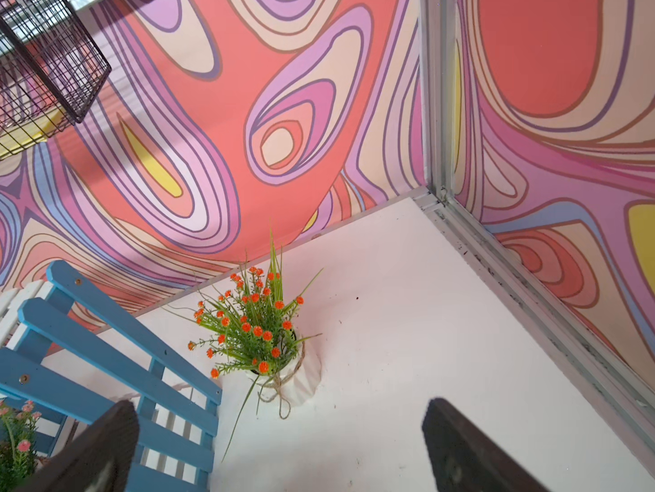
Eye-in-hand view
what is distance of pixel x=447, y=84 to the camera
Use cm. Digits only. 49.5
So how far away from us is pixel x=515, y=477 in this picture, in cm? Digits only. 7.2
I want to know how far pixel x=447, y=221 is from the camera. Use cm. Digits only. 57.1
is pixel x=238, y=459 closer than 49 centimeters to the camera Yes.
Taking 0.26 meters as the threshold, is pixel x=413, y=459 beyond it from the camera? Yes.
